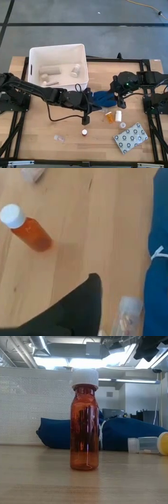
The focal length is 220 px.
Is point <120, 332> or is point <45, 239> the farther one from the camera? point <45, 239>
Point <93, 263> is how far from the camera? 0.355 m
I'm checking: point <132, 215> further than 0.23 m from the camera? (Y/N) Y
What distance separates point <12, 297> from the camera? 0.366 m
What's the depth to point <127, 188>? 0.397 m
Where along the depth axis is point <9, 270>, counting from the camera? 0.388 m
